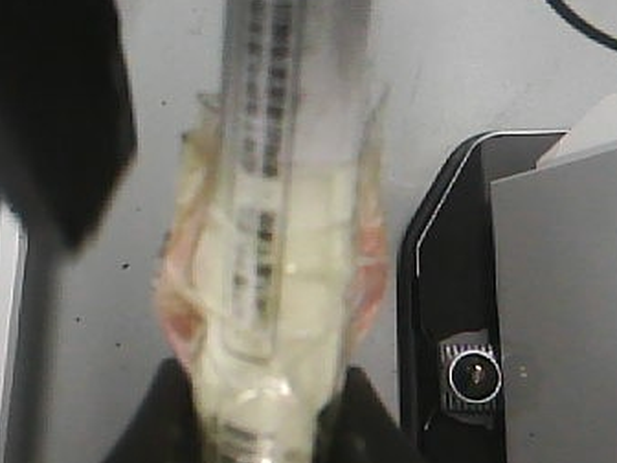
Operator: From the camera's point of view, is the point at column 270, row 89 or the point at column 122, row 384 farther away? Reply in plain English.
Robot: The point at column 122, row 384 sits farther back.
Operator: Give me the depth of the point at column 437, row 32. Reply in plain English.
Robot: The point at column 437, row 32 sits about 44.6 inches away.
Operator: If you measured from the camera, how much farther would the point at column 397, row 215 be than the point at column 342, row 162? Reply in plain English.
Robot: Roughly 39.7 inches.
Operator: what's the real distance the point at column 397, row 215 to the point at column 342, row 162
Reply in plain English.
Robot: My estimate is 39.9 inches.
Operator: Range to the point at column 485, row 8? Reply in plain English.
Robot: Roughly 44.7 inches.
Operator: please estimate depth for the point at column 142, row 219
Reply in plain English.
Robot: 43.5 inches, roughly.
